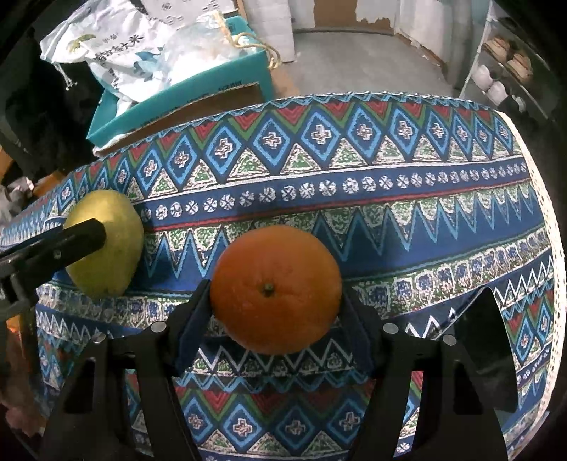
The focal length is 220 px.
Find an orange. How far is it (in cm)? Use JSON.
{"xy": [276, 288], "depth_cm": 8.6}
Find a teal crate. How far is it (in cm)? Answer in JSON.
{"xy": [248, 69], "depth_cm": 26.8}
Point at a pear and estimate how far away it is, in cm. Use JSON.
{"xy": [103, 274], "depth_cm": 10.9}
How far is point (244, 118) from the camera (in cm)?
15.5
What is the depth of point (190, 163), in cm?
15.6
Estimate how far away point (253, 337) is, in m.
0.09
